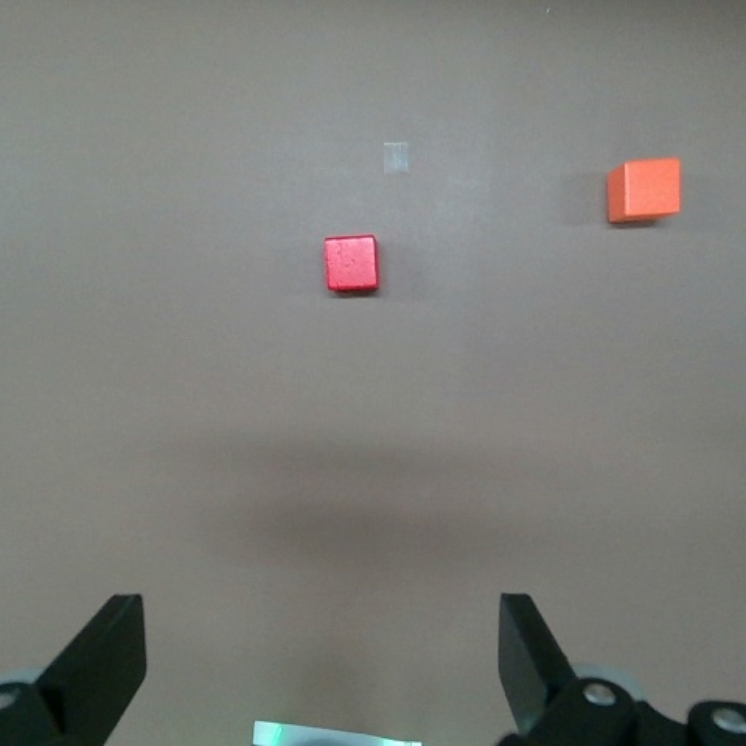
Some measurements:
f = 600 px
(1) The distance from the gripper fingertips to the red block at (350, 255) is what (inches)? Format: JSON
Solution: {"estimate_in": 17.5}
